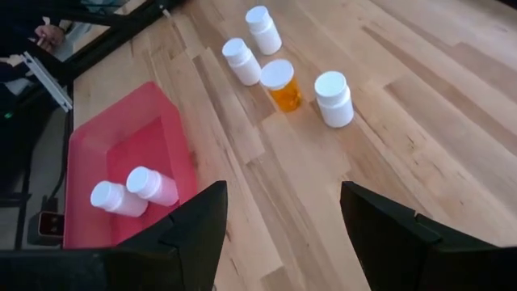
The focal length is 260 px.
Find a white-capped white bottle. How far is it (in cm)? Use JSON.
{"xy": [243, 63], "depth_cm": 39.5}
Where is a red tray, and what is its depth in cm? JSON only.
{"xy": [132, 137], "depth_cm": 49.6}
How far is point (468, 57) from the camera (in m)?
0.322
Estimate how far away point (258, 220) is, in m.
0.334
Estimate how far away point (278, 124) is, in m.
0.386
